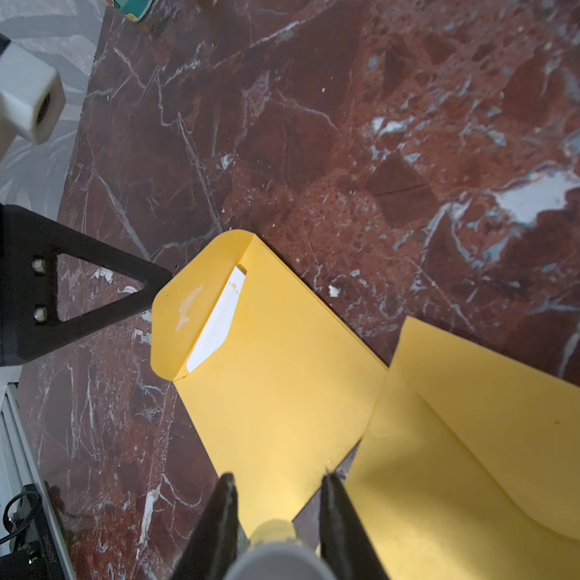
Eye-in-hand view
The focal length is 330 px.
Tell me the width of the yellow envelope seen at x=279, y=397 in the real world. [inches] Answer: I'd put it at 5.0 inches.
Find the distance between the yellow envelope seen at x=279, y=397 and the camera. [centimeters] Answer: Looks like 16.4 centimeters.
